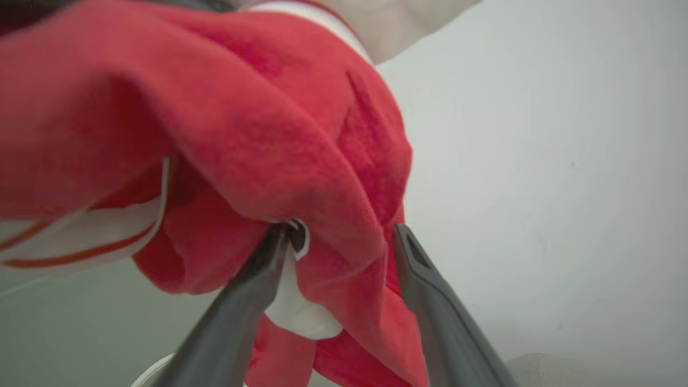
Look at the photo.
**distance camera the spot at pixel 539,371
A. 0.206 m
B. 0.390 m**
B.

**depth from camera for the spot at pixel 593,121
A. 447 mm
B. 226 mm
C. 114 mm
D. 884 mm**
A.

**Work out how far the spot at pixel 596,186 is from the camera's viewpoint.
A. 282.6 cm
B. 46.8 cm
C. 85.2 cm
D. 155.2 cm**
B.

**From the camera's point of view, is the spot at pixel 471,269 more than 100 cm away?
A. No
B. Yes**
A.

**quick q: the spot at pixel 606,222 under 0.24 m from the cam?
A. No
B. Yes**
A.

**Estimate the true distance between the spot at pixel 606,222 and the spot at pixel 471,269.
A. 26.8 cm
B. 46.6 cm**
A.

